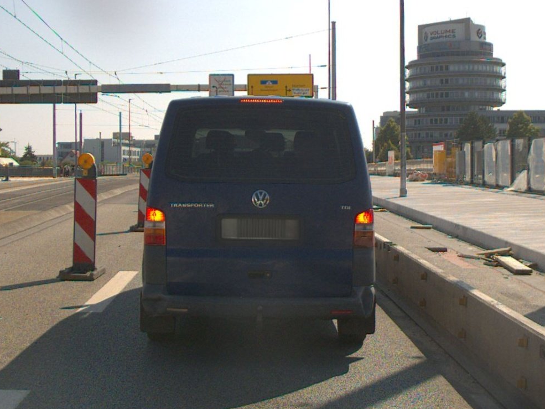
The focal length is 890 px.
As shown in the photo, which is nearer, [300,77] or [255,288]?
[255,288]

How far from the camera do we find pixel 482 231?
1700 cm

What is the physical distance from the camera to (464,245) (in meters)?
16.7

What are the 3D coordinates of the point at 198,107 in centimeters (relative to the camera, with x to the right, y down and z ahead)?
(-56, -71, 681)

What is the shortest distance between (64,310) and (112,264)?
2.87 m

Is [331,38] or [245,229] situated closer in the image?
[245,229]

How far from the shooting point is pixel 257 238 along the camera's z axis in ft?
22.2

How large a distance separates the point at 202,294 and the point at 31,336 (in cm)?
179

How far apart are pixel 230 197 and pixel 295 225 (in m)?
0.55

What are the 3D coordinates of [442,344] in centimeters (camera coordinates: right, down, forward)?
(141, 110, 746)

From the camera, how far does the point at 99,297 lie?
31.6 feet

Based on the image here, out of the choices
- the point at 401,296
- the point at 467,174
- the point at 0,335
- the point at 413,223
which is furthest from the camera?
the point at 467,174

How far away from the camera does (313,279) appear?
667 centimetres

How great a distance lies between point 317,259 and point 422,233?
12878 millimetres

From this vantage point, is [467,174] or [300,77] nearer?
[467,174]

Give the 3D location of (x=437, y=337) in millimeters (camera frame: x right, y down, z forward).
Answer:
(1413, 1087, 7745)

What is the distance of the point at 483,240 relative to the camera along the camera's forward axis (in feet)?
55.3

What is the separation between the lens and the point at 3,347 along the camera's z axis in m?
7.12

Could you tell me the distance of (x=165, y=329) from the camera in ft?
23.2

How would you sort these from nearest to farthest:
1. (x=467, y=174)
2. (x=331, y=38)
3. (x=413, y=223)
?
(x=413, y=223), (x=467, y=174), (x=331, y=38)

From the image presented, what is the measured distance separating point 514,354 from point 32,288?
6072mm

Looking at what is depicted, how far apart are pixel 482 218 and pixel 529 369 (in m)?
14.3

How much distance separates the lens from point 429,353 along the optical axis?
23.6 ft
